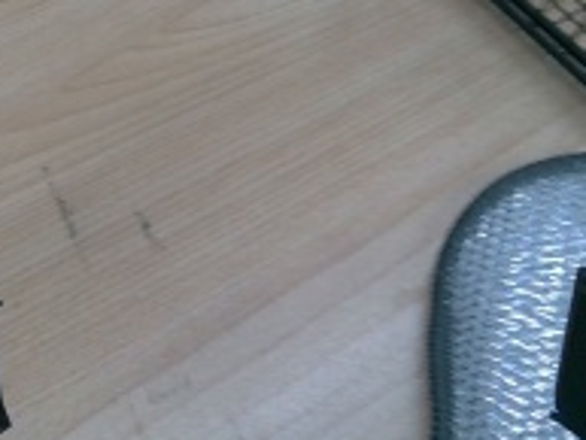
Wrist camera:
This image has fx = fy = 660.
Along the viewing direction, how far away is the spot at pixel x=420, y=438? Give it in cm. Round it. Close to 17 cm.
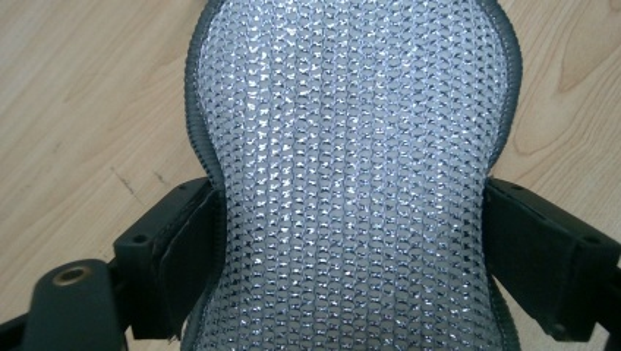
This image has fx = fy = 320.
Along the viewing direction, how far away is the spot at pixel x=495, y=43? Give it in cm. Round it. Close to 8 cm.
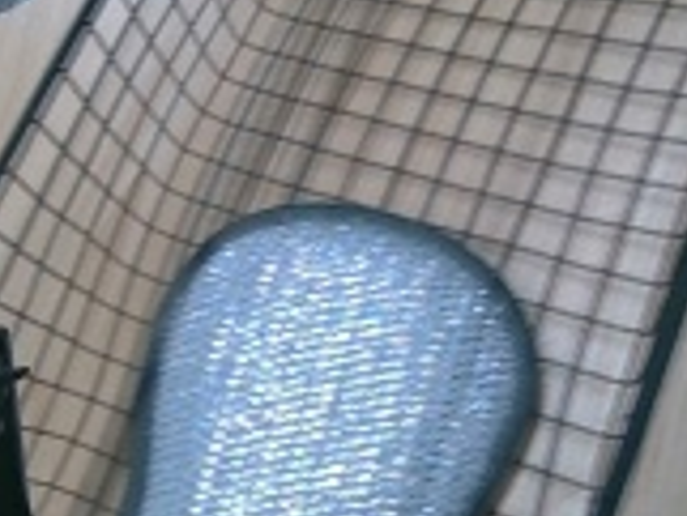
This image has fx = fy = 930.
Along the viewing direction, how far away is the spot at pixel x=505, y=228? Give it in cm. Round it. Close to 25 cm.
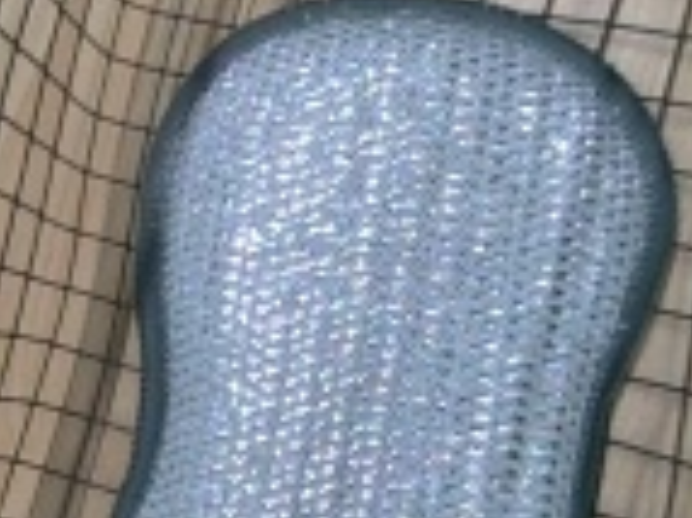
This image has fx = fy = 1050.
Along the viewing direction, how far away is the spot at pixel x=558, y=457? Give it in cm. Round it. Close to 19 cm.
